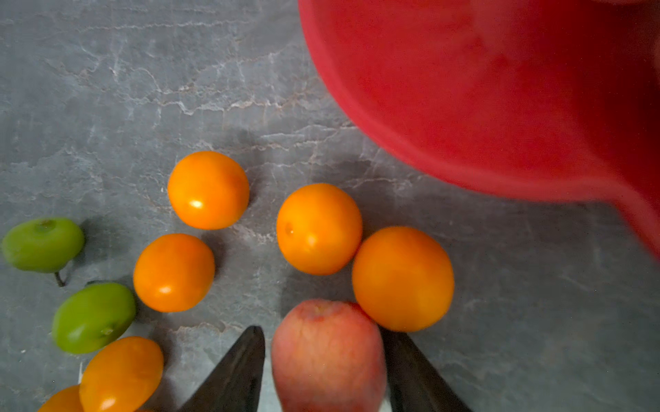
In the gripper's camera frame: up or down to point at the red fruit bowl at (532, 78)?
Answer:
up
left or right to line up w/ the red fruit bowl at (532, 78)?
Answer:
right
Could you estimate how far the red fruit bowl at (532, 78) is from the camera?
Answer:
roughly 80 mm
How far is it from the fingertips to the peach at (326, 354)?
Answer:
roughly 25 mm
